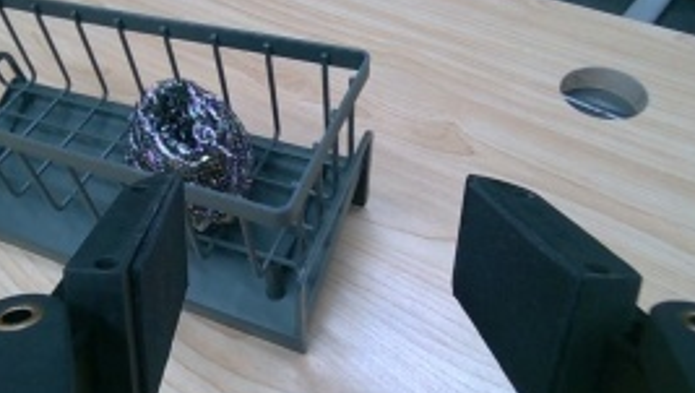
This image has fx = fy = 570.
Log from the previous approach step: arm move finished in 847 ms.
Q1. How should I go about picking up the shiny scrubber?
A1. Come in from above with the jaws open and squeeze gently, lifting slowly in case its strands snag on the wires.

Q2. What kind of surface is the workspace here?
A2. a light wood-grain tabletop

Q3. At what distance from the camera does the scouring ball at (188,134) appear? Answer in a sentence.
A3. It's 22.0 centimeters away.

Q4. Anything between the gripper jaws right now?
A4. no, they're open and empty

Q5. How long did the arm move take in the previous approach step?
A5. The arm move took 847 ms.

